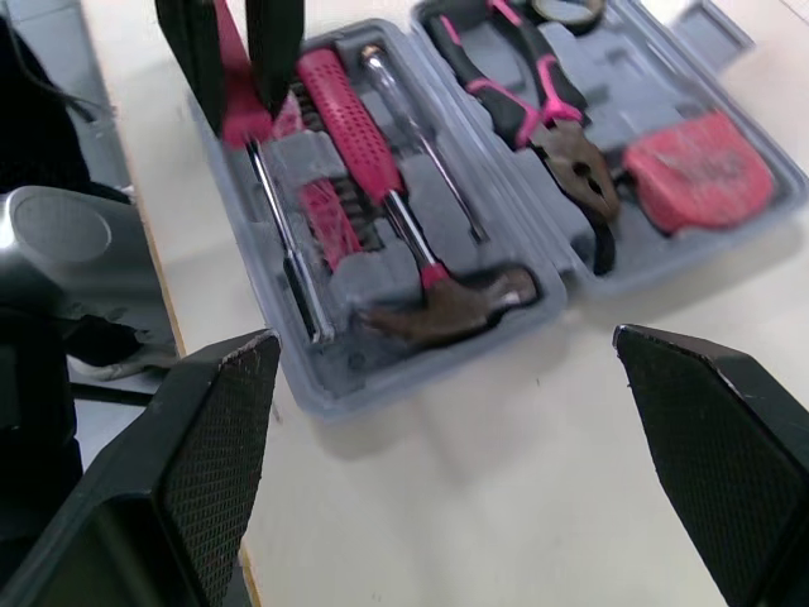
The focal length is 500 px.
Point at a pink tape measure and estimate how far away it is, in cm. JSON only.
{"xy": [702, 170], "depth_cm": 22.1}
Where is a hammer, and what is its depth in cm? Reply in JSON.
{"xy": [444, 304], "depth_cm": 20.6}
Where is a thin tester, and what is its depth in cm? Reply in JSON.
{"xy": [424, 139], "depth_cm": 25.0}
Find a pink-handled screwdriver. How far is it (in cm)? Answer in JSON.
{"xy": [341, 109], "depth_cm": 25.3}
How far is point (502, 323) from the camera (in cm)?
20.2
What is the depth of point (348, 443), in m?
0.20
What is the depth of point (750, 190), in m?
0.21
